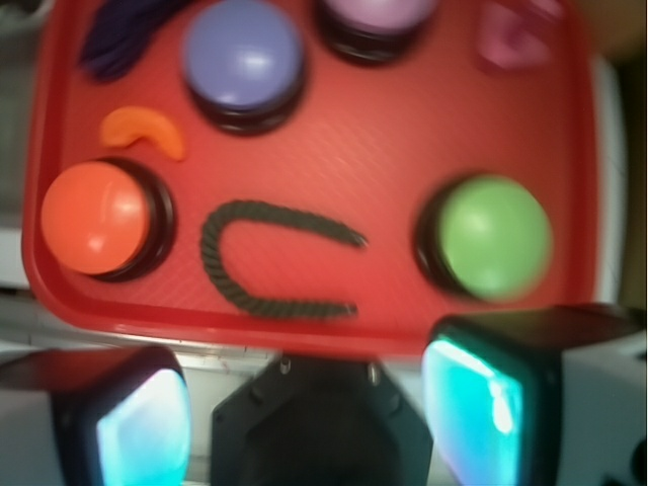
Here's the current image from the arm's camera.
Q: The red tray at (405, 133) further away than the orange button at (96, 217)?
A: Yes
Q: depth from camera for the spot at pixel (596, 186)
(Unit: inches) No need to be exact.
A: Around 9 in
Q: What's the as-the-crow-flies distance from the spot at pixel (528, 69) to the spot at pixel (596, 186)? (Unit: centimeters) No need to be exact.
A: Around 10 cm
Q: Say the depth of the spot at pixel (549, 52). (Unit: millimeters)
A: Around 226 mm
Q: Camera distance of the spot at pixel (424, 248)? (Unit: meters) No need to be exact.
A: Around 0.22 m
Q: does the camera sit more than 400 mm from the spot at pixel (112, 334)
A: No
